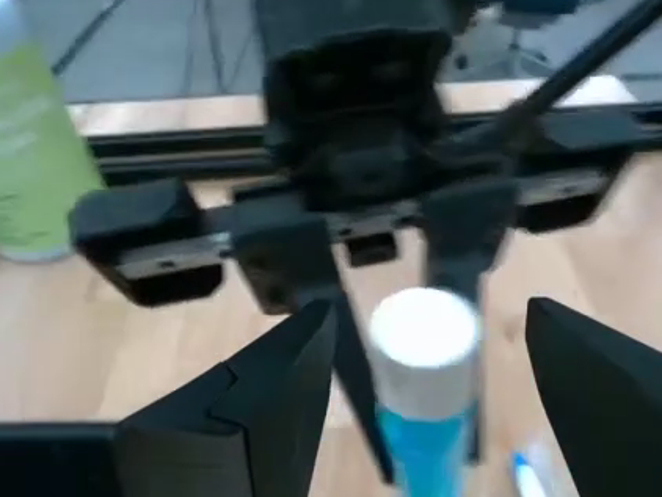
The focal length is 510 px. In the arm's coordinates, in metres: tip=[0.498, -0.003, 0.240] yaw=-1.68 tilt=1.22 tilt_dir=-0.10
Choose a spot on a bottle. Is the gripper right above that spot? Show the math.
Bottle: pixel (425, 370)
Where the gripper would land: (427, 314)
Error right in the picture: about -0.002 m
Error up in the picture: about -0.017 m
Picture right, in the arm's axes = (cos(yaw), sin(yaw)) = (cos(-1.68), sin(-1.68)) = (-0.109, -0.994)
Picture up, in the arm's axes = (-sin(yaw), cos(yaw)) = (0.994, -0.109)
Move = error right * picture right + error up * picture up = -0.002 * (-0.109, -0.994) + (-0.017) * (0.994, -0.109) = (-0.017, 0.004) m
New position = tip + move = (0.498, -0.003) + (-0.017, 0.004) = (0.481, 0.001) m
Length of the move = sqrt((-0.017)^2 + 0.004^2) = 0.017 m
Lined up (within 0.02 m)? 0.017 < 0.02, so yes
